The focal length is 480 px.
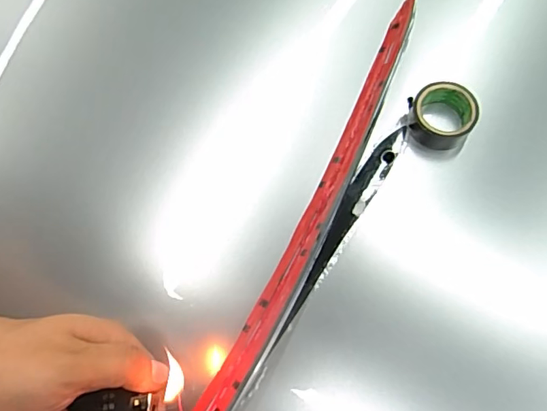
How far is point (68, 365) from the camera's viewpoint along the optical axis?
256 millimetres

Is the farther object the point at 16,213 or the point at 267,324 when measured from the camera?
the point at 16,213

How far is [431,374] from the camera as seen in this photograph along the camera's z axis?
88.4 centimetres

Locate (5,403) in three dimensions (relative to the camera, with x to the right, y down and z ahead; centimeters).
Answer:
(-13.6, 10.0, 24.2)

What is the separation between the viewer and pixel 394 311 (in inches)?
35.10

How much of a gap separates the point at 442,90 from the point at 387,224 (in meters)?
0.551

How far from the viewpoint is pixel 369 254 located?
0.860 meters

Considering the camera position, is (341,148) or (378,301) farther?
(378,301)

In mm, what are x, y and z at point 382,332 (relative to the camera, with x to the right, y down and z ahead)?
(204, 239, 900)

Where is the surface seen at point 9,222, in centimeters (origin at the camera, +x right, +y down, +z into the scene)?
(-89.8, 5.7, 162.3)

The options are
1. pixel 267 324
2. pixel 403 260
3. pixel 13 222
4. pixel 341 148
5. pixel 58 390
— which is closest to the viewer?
pixel 58 390

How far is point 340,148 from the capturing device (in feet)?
1.119

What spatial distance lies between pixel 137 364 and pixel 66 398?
4.0 cm

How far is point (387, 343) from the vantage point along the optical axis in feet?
2.949

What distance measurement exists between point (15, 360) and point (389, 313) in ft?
2.445

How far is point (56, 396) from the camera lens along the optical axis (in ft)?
0.827

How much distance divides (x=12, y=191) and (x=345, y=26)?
158.6 centimetres

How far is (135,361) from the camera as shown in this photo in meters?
0.277

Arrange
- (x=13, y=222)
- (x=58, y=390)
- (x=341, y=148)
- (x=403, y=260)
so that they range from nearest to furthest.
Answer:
1. (x=58, y=390)
2. (x=341, y=148)
3. (x=403, y=260)
4. (x=13, y=222)

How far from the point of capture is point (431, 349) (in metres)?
0.885

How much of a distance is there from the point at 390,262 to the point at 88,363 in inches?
26.96

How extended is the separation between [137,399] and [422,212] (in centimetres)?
75.7

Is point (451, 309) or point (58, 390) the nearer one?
point (58, 390)
